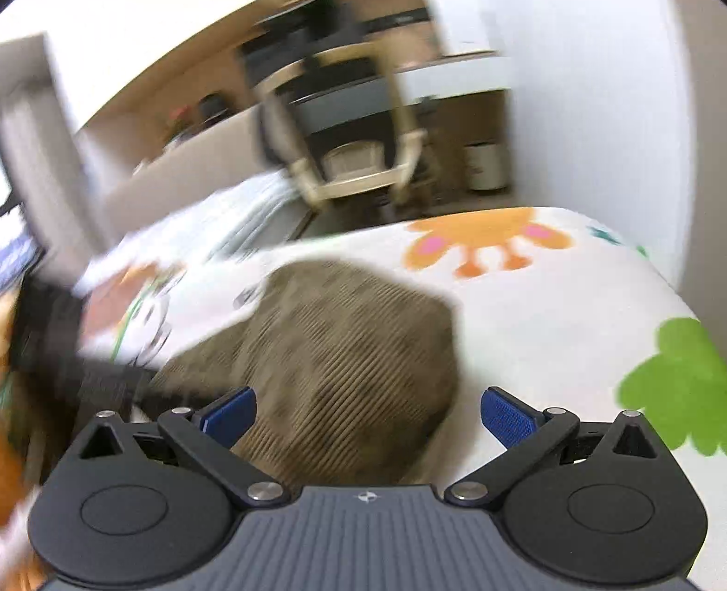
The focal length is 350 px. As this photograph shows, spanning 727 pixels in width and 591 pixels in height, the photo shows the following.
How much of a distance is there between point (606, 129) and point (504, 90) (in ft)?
2.812

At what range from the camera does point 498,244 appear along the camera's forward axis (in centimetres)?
35.8

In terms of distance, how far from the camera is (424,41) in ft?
4.812

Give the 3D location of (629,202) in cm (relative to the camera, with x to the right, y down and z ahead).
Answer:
(55.1, -20.1, 54.5)

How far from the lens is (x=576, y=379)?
0.203 metres

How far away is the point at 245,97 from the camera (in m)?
1.710

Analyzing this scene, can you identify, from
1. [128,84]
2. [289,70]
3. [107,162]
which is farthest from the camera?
[107,162]

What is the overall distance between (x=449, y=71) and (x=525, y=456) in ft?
4.986

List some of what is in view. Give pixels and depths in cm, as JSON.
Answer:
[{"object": "beige chair", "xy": [353, 147], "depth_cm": 110.5}]

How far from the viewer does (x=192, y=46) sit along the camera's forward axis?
129.9cm

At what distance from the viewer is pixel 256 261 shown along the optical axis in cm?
50.3

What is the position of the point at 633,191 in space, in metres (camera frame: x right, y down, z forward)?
(0.538, -0.216, 0.515)

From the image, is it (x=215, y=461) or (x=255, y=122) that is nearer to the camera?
(x=215, y=461)

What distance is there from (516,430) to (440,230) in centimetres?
34.2

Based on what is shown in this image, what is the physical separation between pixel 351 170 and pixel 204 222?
20.98 inches

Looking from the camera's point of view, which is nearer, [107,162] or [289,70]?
[289,70]

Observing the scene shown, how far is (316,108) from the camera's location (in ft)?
3.410

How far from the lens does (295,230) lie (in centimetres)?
114.5
